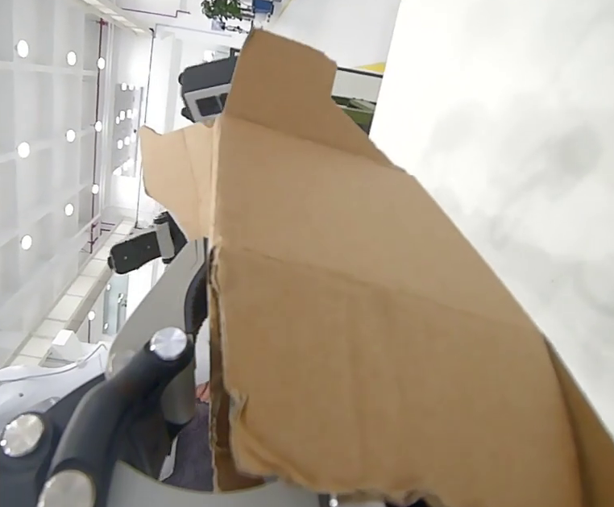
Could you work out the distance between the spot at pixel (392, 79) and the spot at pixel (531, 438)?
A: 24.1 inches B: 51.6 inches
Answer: A
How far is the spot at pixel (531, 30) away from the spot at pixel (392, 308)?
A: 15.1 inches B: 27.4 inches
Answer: A
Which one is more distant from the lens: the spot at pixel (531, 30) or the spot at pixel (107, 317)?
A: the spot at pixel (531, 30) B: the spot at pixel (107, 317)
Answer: B
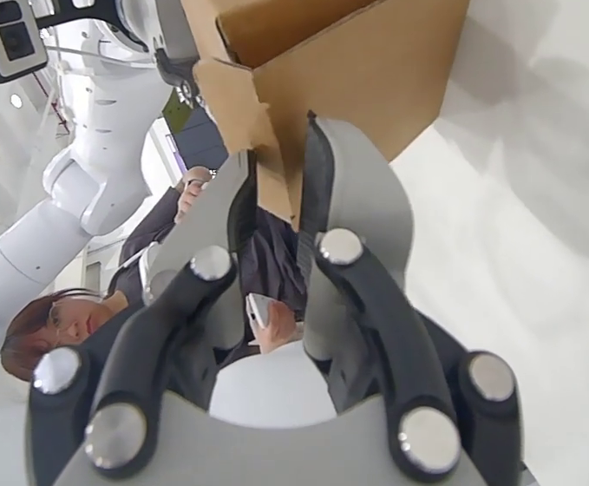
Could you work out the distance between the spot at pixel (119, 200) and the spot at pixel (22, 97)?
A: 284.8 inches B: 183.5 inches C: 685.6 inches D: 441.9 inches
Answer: A
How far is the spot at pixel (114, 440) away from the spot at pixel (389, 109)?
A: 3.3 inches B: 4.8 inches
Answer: B
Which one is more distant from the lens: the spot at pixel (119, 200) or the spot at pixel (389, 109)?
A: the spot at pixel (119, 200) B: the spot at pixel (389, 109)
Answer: A
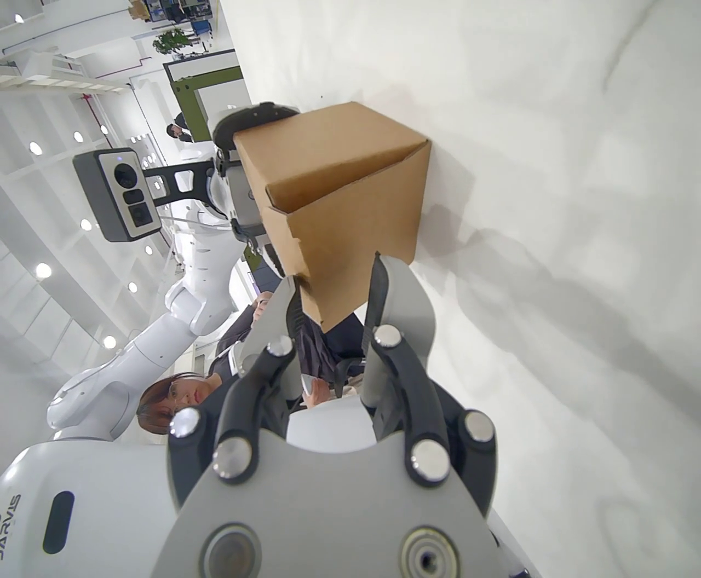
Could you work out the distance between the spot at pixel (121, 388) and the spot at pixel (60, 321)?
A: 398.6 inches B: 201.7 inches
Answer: B
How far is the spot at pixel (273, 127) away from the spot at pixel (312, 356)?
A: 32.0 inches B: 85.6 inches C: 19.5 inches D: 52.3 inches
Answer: A
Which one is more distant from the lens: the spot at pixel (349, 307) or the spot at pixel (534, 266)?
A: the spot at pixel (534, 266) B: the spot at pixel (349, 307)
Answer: B
